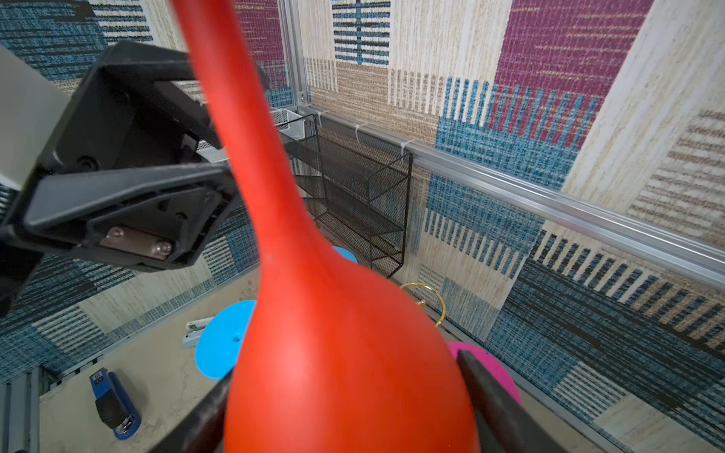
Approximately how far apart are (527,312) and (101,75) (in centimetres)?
64.3

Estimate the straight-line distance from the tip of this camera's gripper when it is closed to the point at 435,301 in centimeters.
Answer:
63.2

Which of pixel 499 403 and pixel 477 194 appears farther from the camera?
pixel 477 194

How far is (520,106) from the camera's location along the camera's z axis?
1.215ft

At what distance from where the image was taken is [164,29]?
485 millimetres

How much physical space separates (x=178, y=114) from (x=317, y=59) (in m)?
0.580

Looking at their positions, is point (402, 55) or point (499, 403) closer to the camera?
point (499, 403)

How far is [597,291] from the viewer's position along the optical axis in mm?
407

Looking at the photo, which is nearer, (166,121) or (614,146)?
(166,121)

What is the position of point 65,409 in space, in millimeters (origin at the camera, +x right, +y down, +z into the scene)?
(-581, 343, 505)

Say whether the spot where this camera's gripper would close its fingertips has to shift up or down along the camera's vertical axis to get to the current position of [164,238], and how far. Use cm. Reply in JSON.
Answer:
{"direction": "up", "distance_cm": 4.4}

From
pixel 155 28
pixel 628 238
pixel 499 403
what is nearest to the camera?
pixel 499 403

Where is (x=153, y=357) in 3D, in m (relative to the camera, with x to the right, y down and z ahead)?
(-0.470, 0.285, 0.582)

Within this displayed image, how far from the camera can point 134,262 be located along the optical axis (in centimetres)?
12.2

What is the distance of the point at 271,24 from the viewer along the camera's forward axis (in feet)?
2.002

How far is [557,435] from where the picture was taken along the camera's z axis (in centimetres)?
6.2

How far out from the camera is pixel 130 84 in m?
0.129

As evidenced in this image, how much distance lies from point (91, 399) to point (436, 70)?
2.928 feet

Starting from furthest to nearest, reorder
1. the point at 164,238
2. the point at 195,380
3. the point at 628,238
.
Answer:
the point at 195,380 → the point at 628,238 → the point at 164,238

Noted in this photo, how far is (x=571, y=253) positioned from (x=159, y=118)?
0.539 meters

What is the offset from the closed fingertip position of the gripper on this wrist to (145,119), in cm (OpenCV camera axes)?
(-12.1, -10.5, 4.8)

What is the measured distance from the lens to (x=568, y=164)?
363 millimetres

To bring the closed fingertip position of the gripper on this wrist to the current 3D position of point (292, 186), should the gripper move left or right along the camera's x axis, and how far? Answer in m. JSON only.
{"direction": "left", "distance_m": 0.016}

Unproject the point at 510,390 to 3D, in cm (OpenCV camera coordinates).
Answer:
(4.8, 4.8, 8.0)

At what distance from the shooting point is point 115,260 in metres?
0.116

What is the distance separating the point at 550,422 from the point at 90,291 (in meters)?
0.838

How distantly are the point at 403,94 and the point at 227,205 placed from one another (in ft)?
1.517
